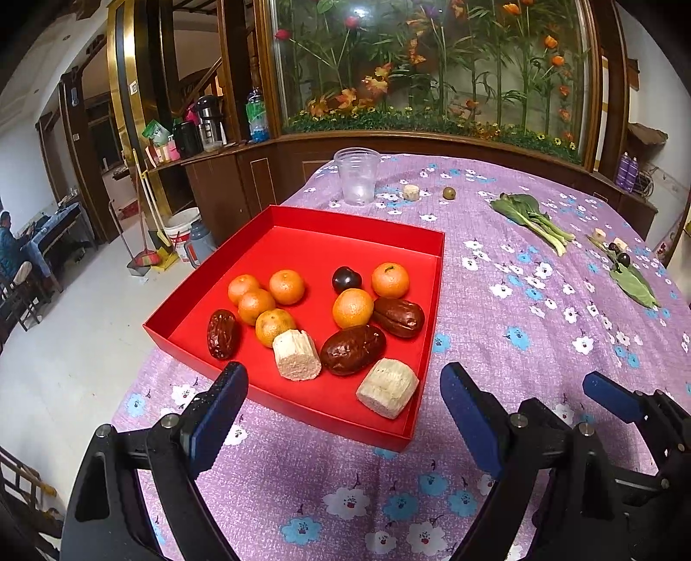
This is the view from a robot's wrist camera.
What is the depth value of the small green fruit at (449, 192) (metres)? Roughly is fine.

0.43

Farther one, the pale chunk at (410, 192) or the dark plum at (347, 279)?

pale chunk

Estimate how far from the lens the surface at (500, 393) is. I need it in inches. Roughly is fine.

7

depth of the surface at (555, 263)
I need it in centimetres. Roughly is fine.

28

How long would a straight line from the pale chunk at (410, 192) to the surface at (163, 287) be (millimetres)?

1796

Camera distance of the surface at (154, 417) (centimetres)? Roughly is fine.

16

